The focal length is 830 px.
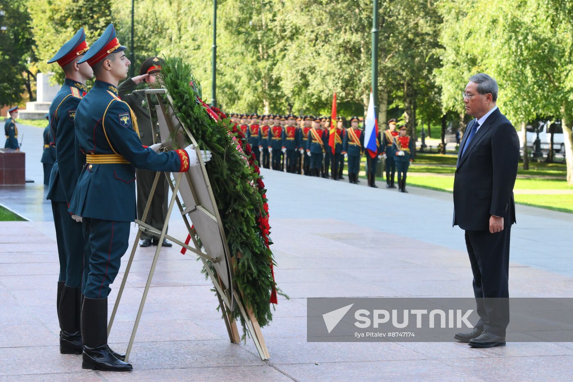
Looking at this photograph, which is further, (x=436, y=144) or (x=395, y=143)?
(x=436, y=144)

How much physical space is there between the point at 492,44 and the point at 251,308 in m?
21.6

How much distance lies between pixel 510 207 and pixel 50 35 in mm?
46860

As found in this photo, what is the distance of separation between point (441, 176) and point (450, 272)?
20657mm

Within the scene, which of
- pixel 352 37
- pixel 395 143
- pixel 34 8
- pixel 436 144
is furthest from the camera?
pixel 436 144

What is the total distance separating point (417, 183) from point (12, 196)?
1252cm

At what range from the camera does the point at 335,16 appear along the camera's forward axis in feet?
112

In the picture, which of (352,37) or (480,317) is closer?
(480,317)

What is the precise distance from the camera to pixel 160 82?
4922 millimetres

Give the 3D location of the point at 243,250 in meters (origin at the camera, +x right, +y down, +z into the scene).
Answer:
(-0.25, 0.36, 4.95)

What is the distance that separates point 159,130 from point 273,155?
22.2 m

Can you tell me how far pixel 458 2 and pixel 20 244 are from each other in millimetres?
25696

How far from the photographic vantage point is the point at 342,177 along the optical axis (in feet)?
82.5

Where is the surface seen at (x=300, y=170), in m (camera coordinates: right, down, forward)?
(0.44, -0.64, 26.69)

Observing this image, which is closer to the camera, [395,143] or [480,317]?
[480,317]

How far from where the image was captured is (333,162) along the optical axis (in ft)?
78.5

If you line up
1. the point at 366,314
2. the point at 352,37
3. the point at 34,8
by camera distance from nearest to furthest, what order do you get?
the point at 366,314 → the point at 352,37 → the point at 34,8

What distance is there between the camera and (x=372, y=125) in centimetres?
2153

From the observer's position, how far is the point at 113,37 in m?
4.70

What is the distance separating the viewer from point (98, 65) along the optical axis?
187 inches

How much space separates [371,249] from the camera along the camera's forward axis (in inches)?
384

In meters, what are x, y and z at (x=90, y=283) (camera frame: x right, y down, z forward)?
(-1.09, 0.51, 4.64)

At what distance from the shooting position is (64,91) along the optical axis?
16.7 feet
